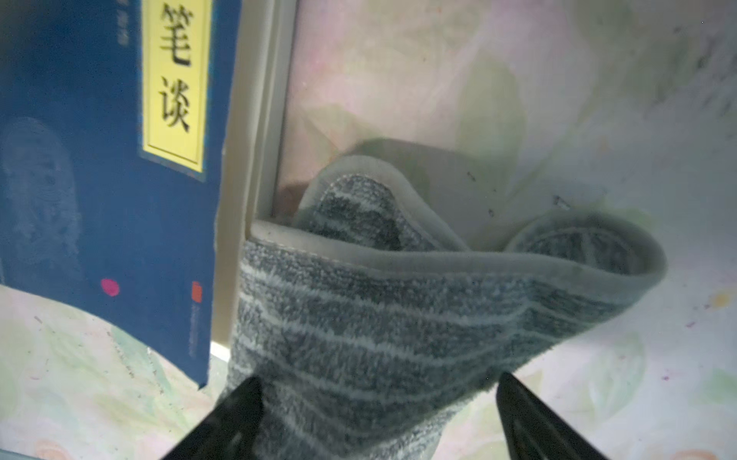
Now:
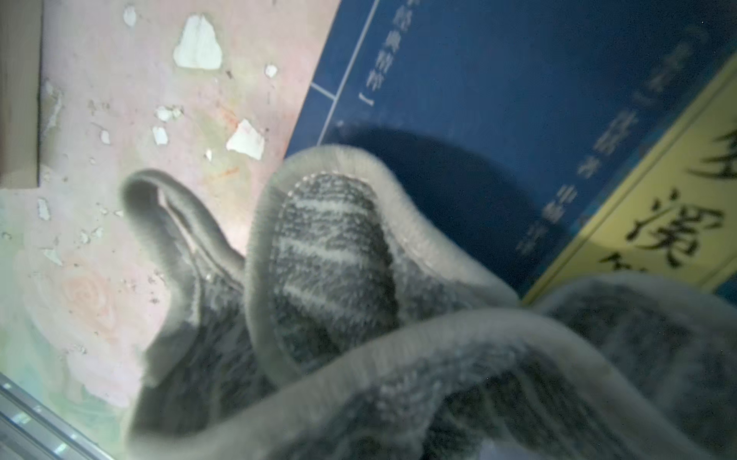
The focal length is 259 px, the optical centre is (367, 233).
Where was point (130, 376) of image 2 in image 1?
out of view
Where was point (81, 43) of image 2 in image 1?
out of view
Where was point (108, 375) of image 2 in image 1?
out of view
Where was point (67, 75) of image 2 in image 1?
out of view
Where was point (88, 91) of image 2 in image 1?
out of view
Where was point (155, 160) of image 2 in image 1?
out of view
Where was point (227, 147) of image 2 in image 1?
out of view
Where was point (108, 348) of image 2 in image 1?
out of view
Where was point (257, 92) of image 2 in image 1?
out of view
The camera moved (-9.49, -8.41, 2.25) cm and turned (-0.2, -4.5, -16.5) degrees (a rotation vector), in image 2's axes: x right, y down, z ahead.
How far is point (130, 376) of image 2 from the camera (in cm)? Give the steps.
Same point in image 1: out of view, so can't triangulate
Depth by eye ≈ 14.7 cm
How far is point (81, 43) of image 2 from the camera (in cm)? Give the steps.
Same point in image 1: out of view, so can't triangulate
Depth by eye ≈ 10.5 cm
